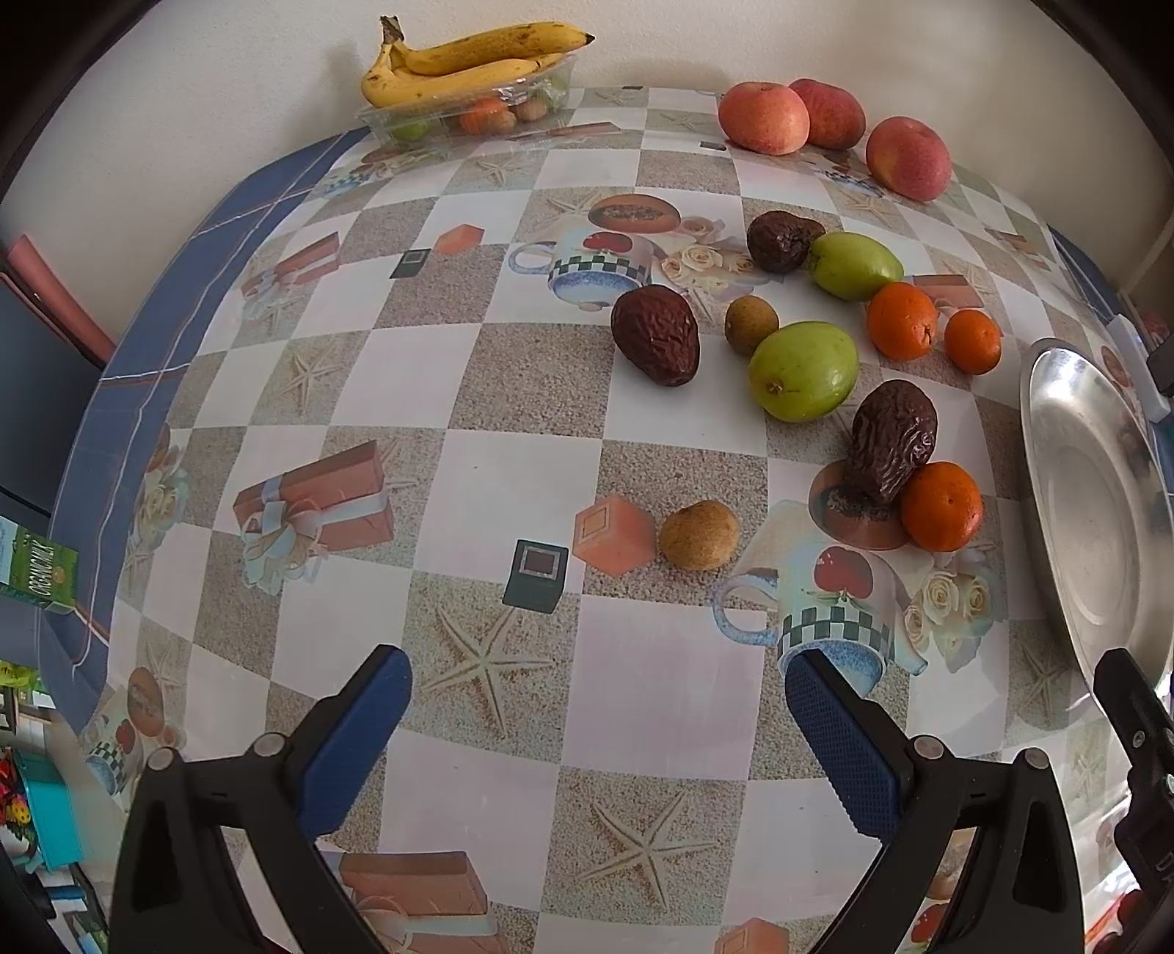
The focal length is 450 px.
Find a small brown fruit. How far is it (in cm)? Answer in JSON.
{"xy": [698, 538], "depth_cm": 14.2}
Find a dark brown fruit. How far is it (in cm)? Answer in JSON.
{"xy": [894, 428], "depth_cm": 14.3}
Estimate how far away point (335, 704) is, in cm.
7.6
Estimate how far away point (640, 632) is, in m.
0.15
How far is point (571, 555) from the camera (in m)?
0.16
